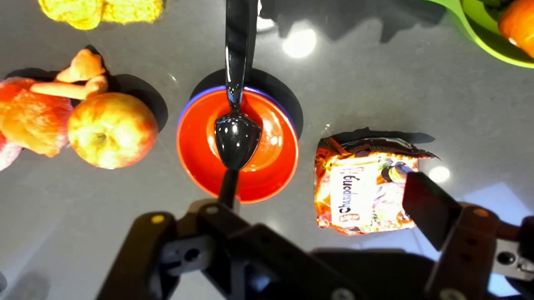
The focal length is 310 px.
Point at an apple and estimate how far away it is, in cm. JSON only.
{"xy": [113, 129], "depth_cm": 31.4}
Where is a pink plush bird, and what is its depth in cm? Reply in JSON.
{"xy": [34, 116], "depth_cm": 33.2}
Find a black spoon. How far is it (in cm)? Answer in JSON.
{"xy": [237, 137], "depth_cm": 35.1}
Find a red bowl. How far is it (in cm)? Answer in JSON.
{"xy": [267, 183], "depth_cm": 36.9}
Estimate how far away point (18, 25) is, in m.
0.337
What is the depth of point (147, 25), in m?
0.328
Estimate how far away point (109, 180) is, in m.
0.455
